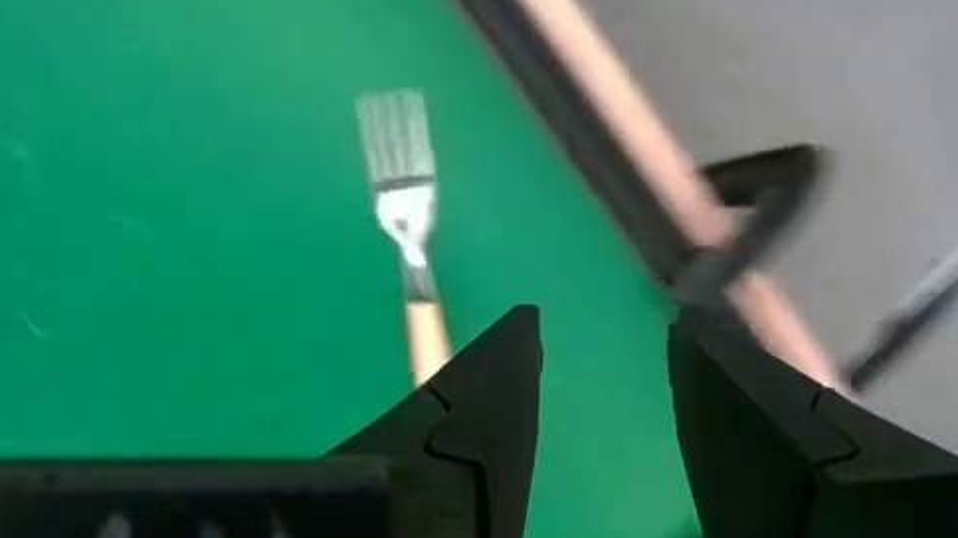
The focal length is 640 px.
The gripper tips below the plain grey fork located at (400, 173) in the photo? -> yes
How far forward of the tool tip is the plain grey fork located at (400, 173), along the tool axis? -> about 18.1 cm
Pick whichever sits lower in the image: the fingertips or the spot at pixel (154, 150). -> the fingertips
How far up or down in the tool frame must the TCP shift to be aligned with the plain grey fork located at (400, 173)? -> 2.4 cm down
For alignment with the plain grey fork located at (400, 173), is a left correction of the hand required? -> yes
